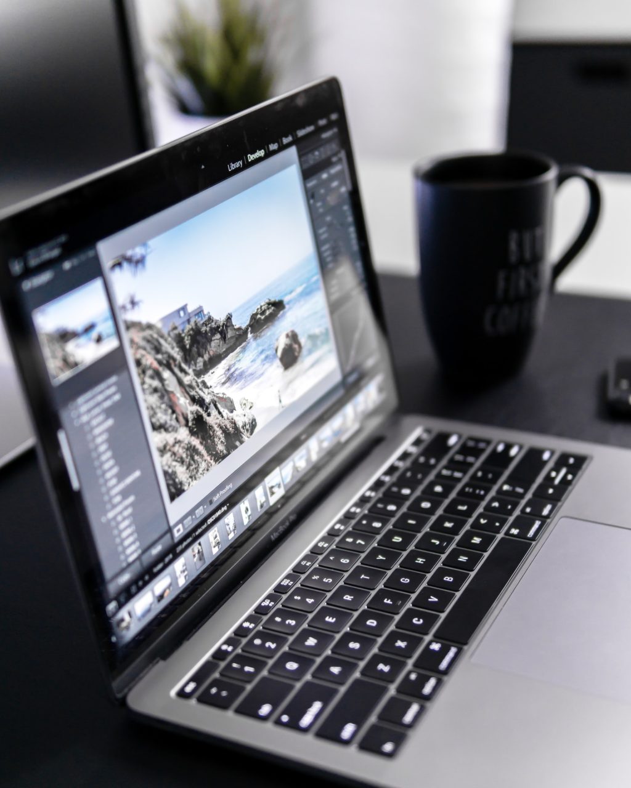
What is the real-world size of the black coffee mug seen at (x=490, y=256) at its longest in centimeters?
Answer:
Looks like 14.5cm.
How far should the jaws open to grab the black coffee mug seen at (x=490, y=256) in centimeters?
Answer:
9.2cm, roughly.
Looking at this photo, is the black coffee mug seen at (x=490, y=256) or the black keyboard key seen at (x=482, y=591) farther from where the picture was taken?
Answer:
The black coffee mug, by depth.
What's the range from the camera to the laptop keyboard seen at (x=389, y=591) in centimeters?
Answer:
Somewhere near 62.3cm.
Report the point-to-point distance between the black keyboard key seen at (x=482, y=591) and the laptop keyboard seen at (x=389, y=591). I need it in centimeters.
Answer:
Around 4.5cm.
